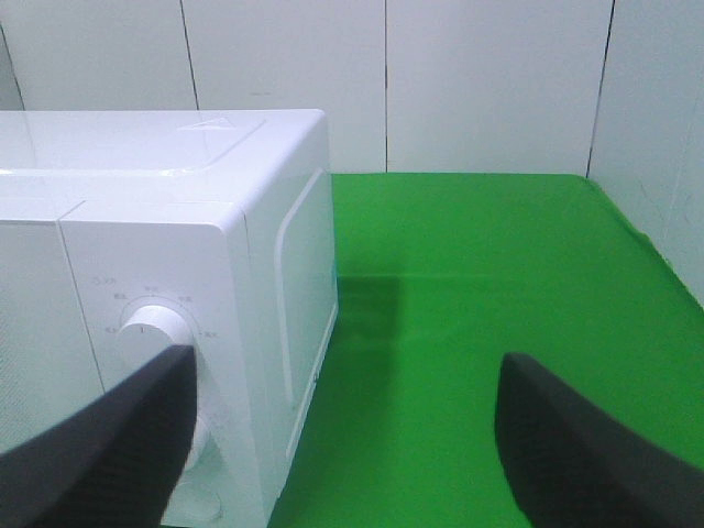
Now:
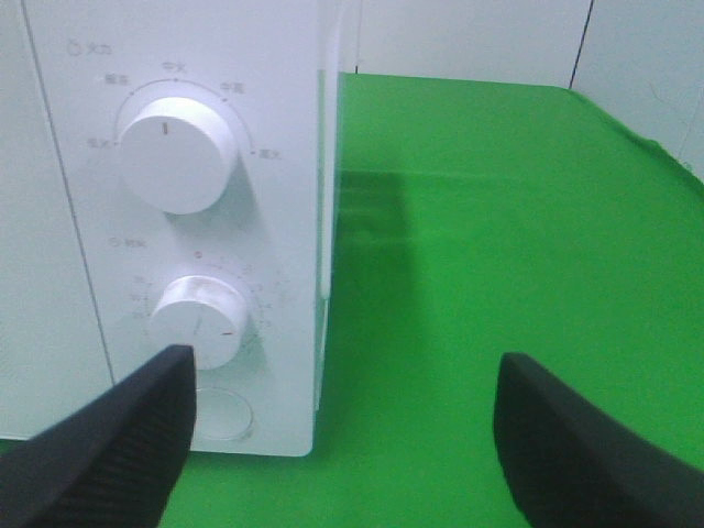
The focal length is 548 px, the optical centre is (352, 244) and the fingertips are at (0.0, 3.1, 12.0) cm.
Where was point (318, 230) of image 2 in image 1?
[256, 373]
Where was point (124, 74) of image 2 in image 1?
[124, 293]
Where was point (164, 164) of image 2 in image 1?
[143, 348]
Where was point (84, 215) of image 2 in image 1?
[103, 371]
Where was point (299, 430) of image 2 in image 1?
[257, 513]
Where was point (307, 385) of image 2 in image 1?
[257, 480]
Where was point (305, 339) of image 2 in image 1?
[249, 449]
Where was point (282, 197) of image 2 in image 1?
[221, 357]
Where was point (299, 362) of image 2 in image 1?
[248, 464]
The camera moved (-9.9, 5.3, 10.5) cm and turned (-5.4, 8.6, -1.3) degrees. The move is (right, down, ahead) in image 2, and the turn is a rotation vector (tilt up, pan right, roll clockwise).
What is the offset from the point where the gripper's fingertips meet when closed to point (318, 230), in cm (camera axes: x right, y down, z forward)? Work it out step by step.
In image 1: (256, 373)
Lens distortion: small
With the camera's turn undone = (256, 373) rotated by (5.4, -8.6, 1.3) degrees = (168, 320)
Shift in x = 168 - 318 = -150 px
Pixels from centre = 168 - 352 = -184 px
Depth = (focal length * move right - pixels from centre * move ahead) / shift = (548 * (-9.9) - (-184) * 10.5) / (-150) = (-5425.2 - (-1932)) / (-150) = -3493.2 / (-150) = 23.3 cm
Right of the camera = (x - centre x) * depth / focal length = (318 - 352) * 23.3 / 548 = -1.4 cm
Down from the camera = (y - centre y) * depth / focal length = (230 - 244) * 23.3 / 548 = -0.6 cm
Offset = (right, down, depth) - fingertips = (-1.4, -0.6, 23.3) - (0.0, 3.1, 12.0) = (-1.4, -3.7, 11.3) cm
Between the fingers? no
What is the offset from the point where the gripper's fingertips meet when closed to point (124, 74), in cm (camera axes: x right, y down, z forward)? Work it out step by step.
In image 1: (124, 293)
Lens distortion: small
With the camera's turn undone = (124, 293) rotated by (5.4, -8.6, 1.3) degrees = (21, 236)
Shift in y = 236 - 74 = 162 px
Pixels from centre = 236 - 244 = -8 px
Depth = (focal length * move down - pixels from centre * move ahead) / shift = (548 * 5.3 - (-8) * 10.5) / 162 = (2904.4 - (-84)) / 162 = 2988.4 / 162 = 18.4 cm
Right of the camera = (x - centre x) * depth / focal length = (124 - 352) * 18.4 / 548 = -7.7 cm
Down from the camera = (y - centre y) * depth / focal length = (74 - 244) * 18.4 / 548 = -5.7 cm
Offset = (right, down, depth) - fingertips = (-7.7, -5.7, 18.4) - (0.0, 3.1, 12.0) = (-7.7, -8.8, 6.4) cm
Between the fingers? no
